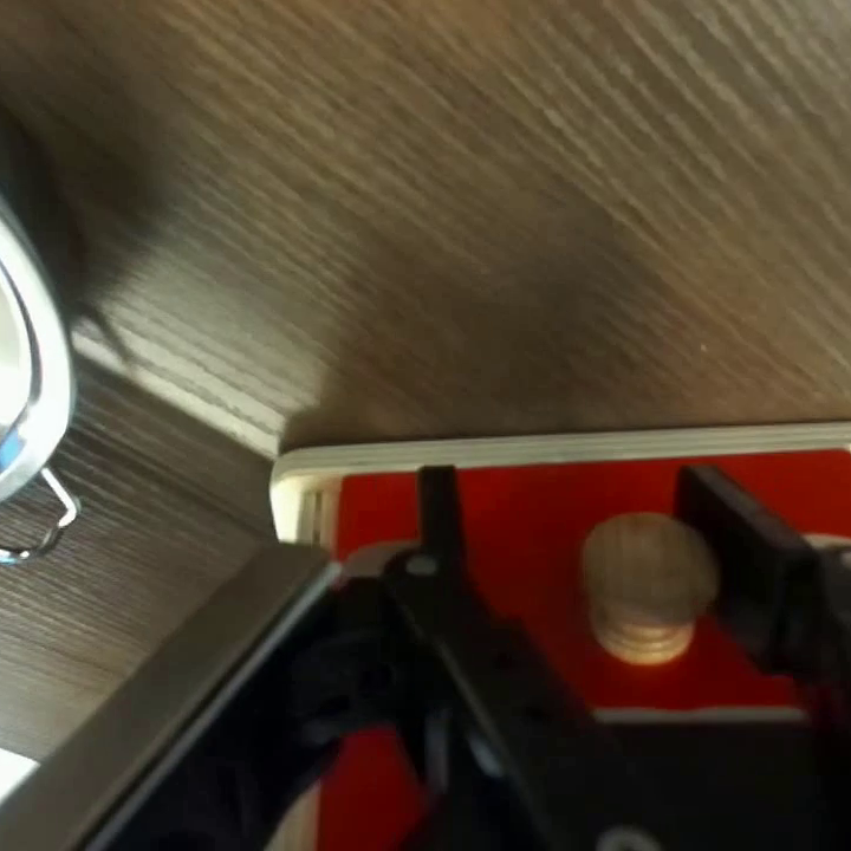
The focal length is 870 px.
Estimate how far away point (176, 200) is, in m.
0.17
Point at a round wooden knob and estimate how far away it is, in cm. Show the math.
Location: (647, 557)
Edge pixels: (650, 513), (650, 663)
Span in the image = 663 - 513 = 150 px
Physical span ≈ 2.6 cm
Distance from the camera = focal length × physical span / span in the image = 870 × 2.6 / 150 = 15.1 cm
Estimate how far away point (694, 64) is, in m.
0.15
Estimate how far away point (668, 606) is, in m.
0.14
